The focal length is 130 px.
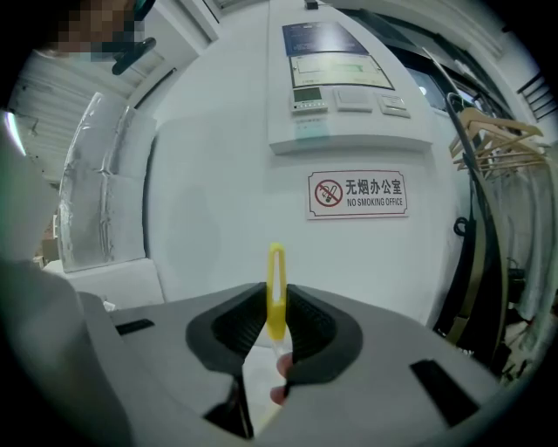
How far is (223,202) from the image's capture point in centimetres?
35.5

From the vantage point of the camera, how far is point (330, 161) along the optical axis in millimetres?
296

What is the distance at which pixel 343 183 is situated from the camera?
0.941 feet

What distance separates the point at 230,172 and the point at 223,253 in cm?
23.3

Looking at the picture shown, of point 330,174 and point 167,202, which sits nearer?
point 330,174

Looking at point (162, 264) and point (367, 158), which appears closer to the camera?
point (367, 158)

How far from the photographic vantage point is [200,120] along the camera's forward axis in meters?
0.390

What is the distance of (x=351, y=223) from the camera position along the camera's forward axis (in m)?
0.280

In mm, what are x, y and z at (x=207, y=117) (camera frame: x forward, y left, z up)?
(383, 272, 389)

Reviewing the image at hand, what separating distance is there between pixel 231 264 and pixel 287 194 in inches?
9.52

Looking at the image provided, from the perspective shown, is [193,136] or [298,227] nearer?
[298,227]

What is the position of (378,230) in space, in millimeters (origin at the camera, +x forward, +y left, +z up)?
(264, -229, -21)

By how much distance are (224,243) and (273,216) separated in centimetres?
15.9

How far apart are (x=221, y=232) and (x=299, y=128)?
13.14 inches

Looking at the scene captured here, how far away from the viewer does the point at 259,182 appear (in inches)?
13.17

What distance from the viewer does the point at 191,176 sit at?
38.6cm

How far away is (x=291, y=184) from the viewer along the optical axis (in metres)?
0.316

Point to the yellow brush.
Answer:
(275, 288)
